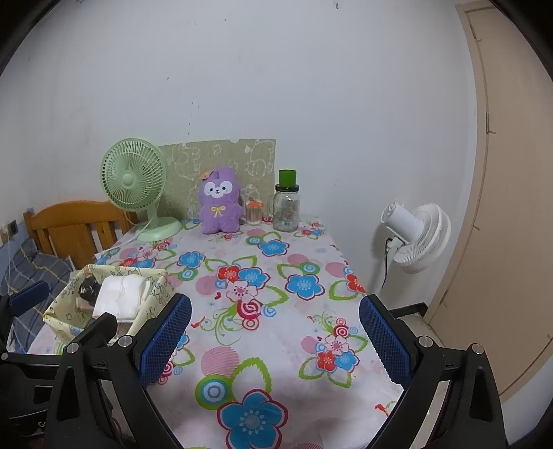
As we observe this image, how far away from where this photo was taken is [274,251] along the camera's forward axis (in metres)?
0.554

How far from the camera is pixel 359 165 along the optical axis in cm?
73.4

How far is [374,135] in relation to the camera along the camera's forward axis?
68.5 cm

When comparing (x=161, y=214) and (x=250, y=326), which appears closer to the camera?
(x=250, y=326)

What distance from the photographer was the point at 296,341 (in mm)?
303

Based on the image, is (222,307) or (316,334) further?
(222,307)

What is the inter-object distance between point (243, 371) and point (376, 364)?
0.196 metres

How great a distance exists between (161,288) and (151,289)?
0.017 meters

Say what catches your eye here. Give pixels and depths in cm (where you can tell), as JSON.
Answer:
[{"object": "purple plush rabbit", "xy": [220, 200], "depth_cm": 63.3}, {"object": "pale yellow fabric box", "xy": [65, 321]}, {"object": "green desk fan", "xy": [133, 181], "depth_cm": 46.8}, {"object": "green lid", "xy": [287, 178], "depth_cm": 60.5}, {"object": "white floor fan", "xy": [421, 238], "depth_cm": 63.0}, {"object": "folded white cloth", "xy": [119, 298], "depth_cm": 22.1}]

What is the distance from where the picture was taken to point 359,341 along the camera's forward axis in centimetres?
29.5

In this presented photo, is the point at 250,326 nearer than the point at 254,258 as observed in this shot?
Yes

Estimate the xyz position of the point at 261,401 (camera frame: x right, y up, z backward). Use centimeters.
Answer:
(-1.7, -20.8, -21.0)

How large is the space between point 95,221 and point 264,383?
92.2cm

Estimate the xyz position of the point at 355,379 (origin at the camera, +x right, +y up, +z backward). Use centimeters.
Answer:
(11.2, -19.9, -23.2)

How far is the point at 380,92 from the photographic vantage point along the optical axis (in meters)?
0.605

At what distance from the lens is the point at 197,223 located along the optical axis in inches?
28.51

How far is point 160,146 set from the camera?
639 mm

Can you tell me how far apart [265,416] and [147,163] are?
59.8 cm
